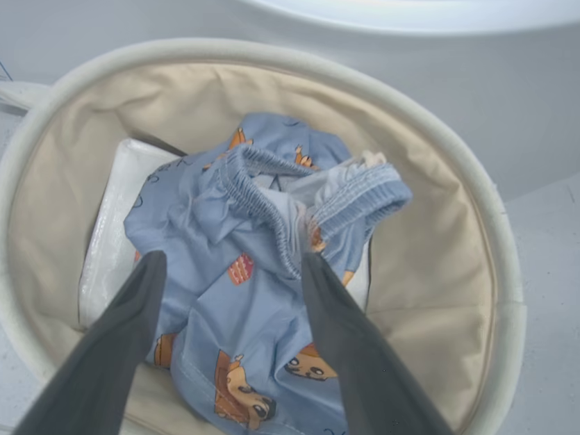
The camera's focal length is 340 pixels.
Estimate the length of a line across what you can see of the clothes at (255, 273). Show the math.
Real span ~ 20.4 cm
Opposite edges: (226, 433), (285, 116)
Apparent span = sqrt((285 - 226)**2 + (433 - 116)**2) = 322 px
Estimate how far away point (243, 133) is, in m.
0.230
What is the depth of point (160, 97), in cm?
25.2
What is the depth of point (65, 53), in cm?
28.2
